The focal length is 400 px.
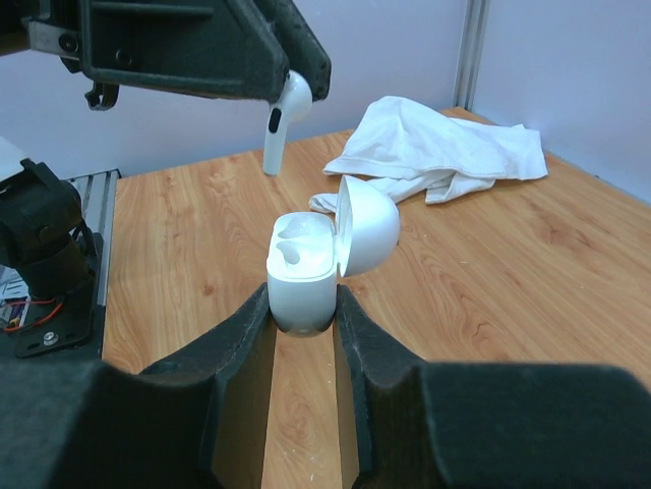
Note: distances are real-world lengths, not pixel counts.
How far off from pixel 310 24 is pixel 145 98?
1.016ft

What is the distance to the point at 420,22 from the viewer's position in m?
0.752

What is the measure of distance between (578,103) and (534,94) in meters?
0.093

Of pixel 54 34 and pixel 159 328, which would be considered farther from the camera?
pixel 159 328

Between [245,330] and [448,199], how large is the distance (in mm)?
510

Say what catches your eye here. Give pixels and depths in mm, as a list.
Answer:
- white charging case (302, 267): 111 mm

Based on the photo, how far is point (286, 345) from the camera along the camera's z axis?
1.292 feet

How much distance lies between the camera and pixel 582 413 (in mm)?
32

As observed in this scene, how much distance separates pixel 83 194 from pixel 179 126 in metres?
0.197

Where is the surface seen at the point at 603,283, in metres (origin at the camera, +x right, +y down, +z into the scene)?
(0.311, 0.046, 0.433)

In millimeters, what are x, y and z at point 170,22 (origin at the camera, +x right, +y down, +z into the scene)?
(-50, -72, 129)

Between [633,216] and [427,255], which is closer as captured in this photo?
[427,255]

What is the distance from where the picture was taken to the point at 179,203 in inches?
24.25

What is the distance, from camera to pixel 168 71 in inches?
5.29

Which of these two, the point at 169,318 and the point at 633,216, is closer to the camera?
the point at 169,318

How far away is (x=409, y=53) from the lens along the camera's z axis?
78.0 cm

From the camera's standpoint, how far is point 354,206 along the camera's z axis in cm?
10.9

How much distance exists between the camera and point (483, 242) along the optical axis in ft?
1.639
